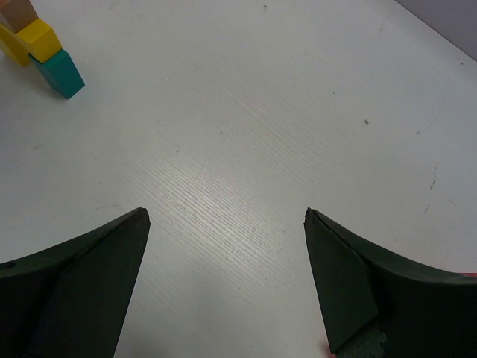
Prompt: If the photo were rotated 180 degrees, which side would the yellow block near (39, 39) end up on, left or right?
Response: right

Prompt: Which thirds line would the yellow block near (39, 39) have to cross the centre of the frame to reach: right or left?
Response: right

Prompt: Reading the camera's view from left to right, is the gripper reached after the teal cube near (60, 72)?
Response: yes

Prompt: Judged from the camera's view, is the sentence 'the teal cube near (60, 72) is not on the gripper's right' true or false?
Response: true

